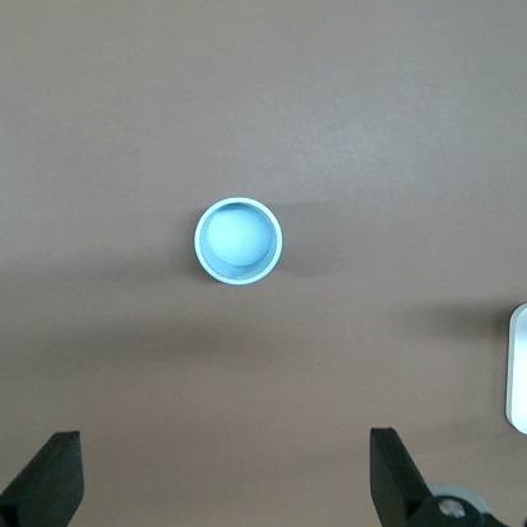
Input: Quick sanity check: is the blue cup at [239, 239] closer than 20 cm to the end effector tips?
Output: nope
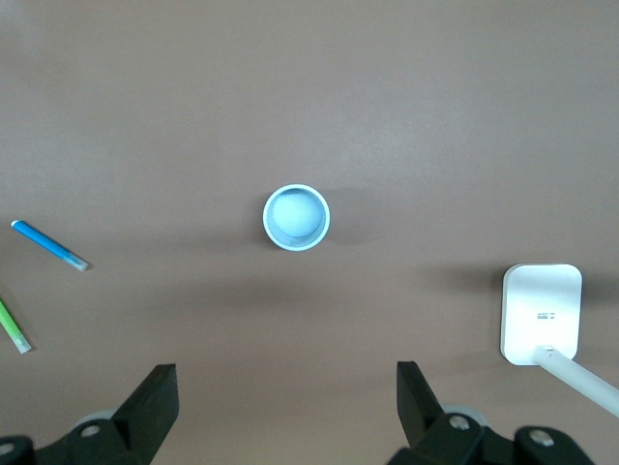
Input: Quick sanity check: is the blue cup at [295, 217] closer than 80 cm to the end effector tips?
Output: yep
